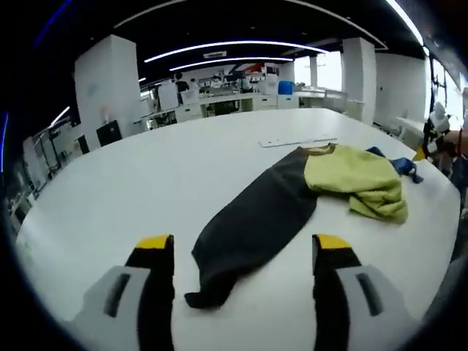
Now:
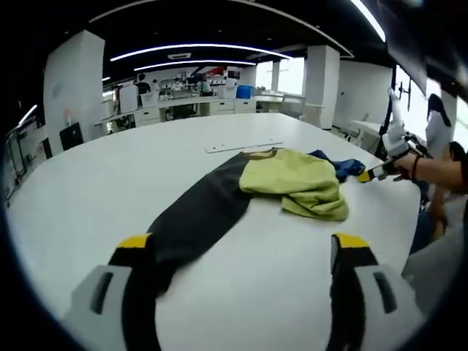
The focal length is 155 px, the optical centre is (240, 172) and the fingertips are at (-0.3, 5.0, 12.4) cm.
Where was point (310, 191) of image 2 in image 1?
[376, 190]
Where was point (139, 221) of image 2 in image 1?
[192, 220]
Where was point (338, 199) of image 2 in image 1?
[400, 199]
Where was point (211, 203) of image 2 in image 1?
[277, 202]
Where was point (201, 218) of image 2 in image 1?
[268, 218]
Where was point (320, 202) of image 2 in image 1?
[385, 203]
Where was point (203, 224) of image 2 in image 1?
[271, 224]
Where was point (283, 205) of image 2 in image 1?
[351, 205]
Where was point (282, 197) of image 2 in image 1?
[349, 196]
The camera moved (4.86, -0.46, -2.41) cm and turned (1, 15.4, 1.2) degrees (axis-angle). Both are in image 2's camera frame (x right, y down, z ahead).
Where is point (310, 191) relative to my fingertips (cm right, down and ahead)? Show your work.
Match in image 1: (376, 190)
Lens distortion: too large to triangulate
Depth ≈ 27.3 cm
Right of the camera ≈ 13.3 cm
Down from the camera ≈ 3.6 cm
From the fingertips = (right, down, depth) - fingertips = (13.3, 3.6, 27.3) - (-0.3, 5.0, 12.4) = (13.6, -1.4, 14.9) cm
Between the fingers? no
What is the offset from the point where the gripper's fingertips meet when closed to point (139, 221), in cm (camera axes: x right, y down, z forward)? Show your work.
Match in image 1: (192, 220)
Lens distortion: too large to triangulate
Depth ≈ 23.4 cm
Right of the camera ≈ -19.1 cm
Down from the camera ≈ 9.2 cm
From the fingertips = (right, down, depth) - fingertips = (-19.1, 9.2, 23.4) - (-0.3, 5.0, 12.4) = (-18.8, 4.2, 11.0) cm
Between the fingers? no
